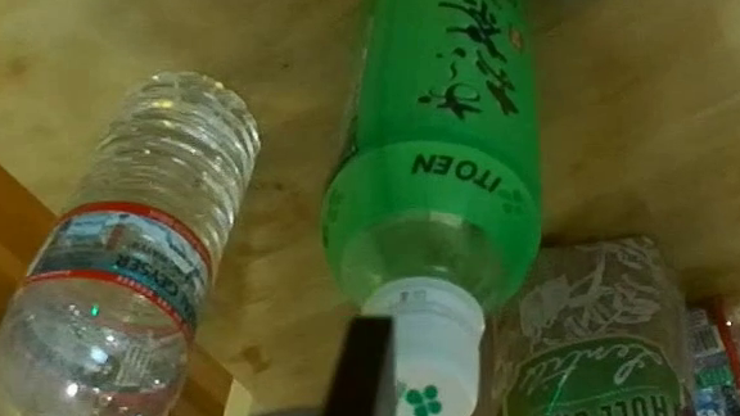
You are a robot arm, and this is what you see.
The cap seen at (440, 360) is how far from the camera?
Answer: ~0.221 meters
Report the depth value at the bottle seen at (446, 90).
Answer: ~0.277 meters
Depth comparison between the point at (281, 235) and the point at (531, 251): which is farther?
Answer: The point at (281, 235)
